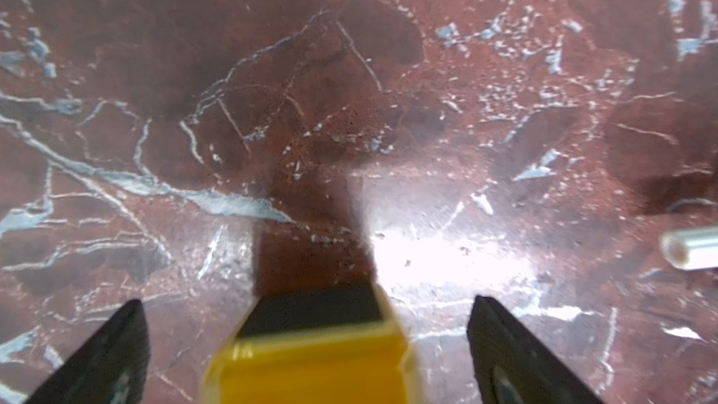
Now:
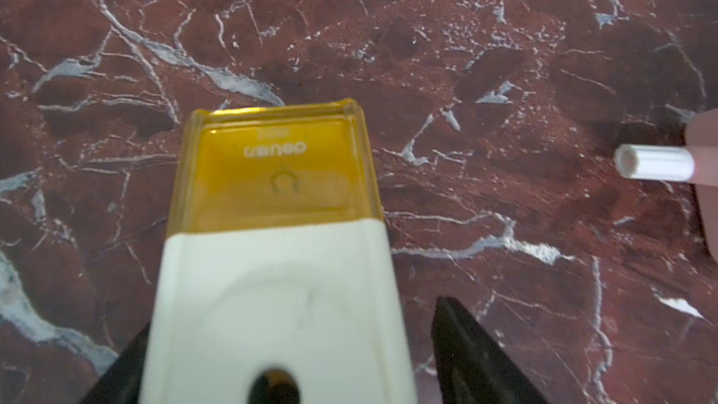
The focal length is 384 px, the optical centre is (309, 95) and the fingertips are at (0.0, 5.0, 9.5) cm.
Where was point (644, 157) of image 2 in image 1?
[695, 245]
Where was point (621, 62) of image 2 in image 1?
[693, 103]
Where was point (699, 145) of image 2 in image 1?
out of view
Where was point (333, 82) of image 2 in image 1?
[345, 184]
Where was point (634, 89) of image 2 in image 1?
[699, 134]
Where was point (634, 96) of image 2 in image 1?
[697, 143]
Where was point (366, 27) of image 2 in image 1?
[381, 107]
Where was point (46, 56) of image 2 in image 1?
out of view
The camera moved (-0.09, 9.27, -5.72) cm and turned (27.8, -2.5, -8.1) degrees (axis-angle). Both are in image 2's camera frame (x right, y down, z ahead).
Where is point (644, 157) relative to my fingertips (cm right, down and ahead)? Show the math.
In image 1: (695, 245)
Lens distortion: small
With the camera's turn undone = (695, 245) rotated by (-27.8, 2.5, 8.1) degrees = (887, 667)
Disparity in y = 667 - 157 = 510 px
Pixels from centre = 667 - 95 = 572 px
Depth = (focal length × move down - pixels from centre × move ahead) / disparity = (384 × 9.27 - 572 × (-5.72)) / 510 = (3559.68 - (-3271.84)) / 510 = 6831.52 / 510 = 13.4 cm
Right of the camera ≈ 11.7 cm
Down from the camera ≈ 2.0 cm
From the fingertips = (right, down, depth) - fingertips = (11.7, 2.0, 13.4) - (0.0, 5.0, 9.5) = (11.7, -3.0, 3.9) cm
Would the fingertips close on that exact spot? no
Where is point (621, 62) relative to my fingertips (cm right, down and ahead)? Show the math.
In image 1: (693, 103)
Lens distortion: small
With the camera's turn undone = (693, 103) rotated by (-27.8, 2.5, 8.1) degrees = (787, 389)
Disparity in y = 389 - 62 = 327 px
Pixels from centre = 389 - 95 = 294 px
Depth = (focal length × move down - pixels from centre × move ahead) / disparity = (384 × 9.27 - 294 × (-5.72)) / 327 = (3559.68 - (-1681.68)) / 327 = 5241.36 / 327 = 16.0 cm
Right of the camera = (x - centre x) × depth / focal length = (621 - 309) × 16.0 / 384 = 13.0 cm
Down from the camera = (y - centre y) × depth / focal length = (62 - 95) × 16.0 / 384 = -1.4 cm
From the fingertips = (right, down, depth) - fingertips = (13.0, -1.4, 16.0) - (0.0, 5.0, 9.5) = (13.0, -6.4, 6.5) cm
Would the fingertips close on that exact spot? no
